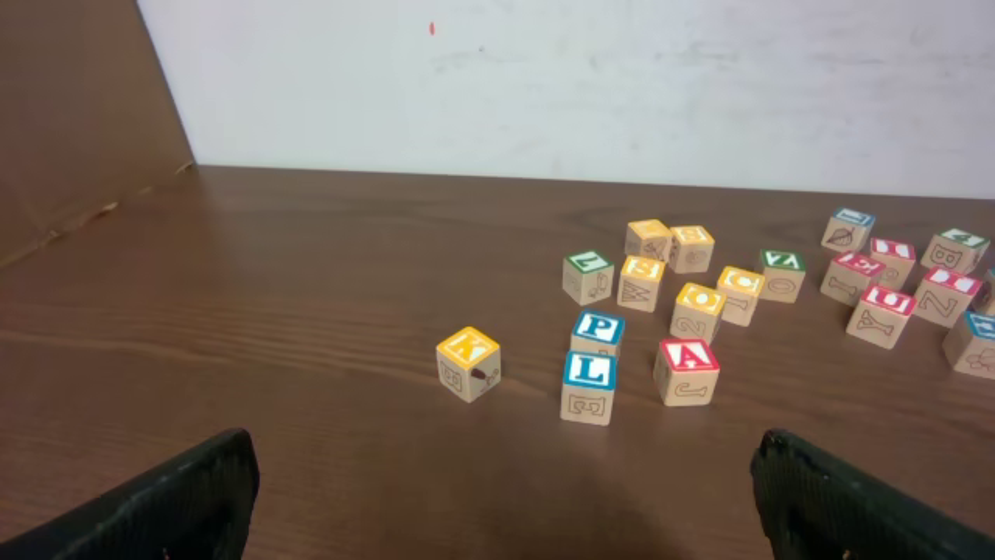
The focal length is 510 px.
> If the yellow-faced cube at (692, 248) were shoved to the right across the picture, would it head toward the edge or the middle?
The edge.
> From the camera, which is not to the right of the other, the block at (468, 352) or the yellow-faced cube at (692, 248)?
The block.
